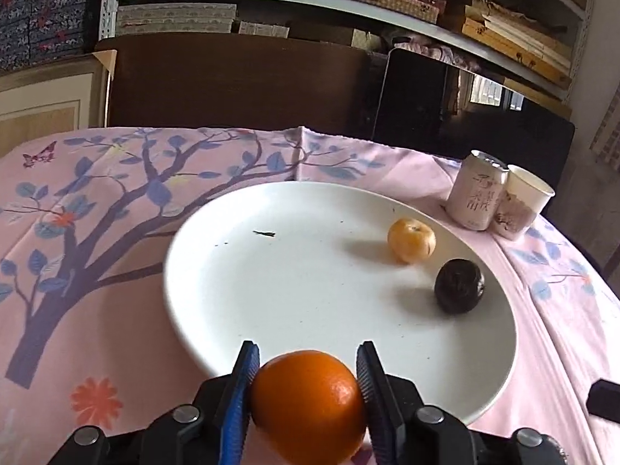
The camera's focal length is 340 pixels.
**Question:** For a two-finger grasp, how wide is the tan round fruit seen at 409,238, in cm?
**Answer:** 4.2

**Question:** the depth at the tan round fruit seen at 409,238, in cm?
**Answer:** 27.6

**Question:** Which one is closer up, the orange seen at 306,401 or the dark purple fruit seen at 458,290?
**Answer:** orange

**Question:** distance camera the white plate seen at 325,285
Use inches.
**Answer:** 10.1

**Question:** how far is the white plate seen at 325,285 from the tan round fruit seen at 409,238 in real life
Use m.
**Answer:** 0.086

